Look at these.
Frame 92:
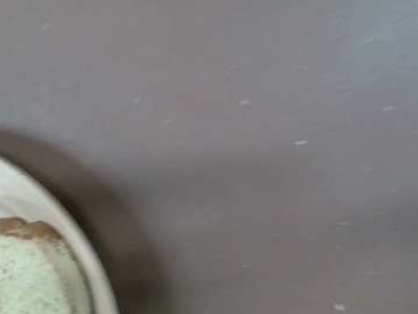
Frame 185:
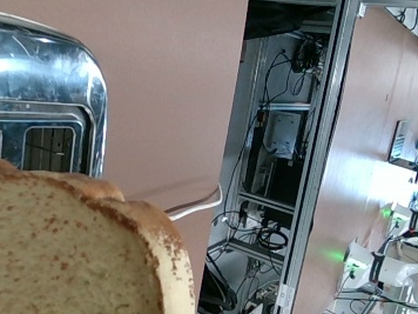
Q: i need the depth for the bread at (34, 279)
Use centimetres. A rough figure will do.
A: 18
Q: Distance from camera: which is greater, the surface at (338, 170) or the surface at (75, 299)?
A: surface at (338, 170)
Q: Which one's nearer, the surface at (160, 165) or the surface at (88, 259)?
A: surface at (88, 259)
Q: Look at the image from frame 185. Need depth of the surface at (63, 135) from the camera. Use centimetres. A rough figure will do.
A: 27
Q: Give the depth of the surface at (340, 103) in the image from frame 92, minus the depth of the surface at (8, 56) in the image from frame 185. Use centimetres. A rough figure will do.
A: 7
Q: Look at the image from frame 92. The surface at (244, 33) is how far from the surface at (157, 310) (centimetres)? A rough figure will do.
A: 21
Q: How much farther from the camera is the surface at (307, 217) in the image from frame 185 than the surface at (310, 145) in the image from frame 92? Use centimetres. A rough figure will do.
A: 112
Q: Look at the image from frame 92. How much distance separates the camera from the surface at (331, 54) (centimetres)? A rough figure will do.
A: 29
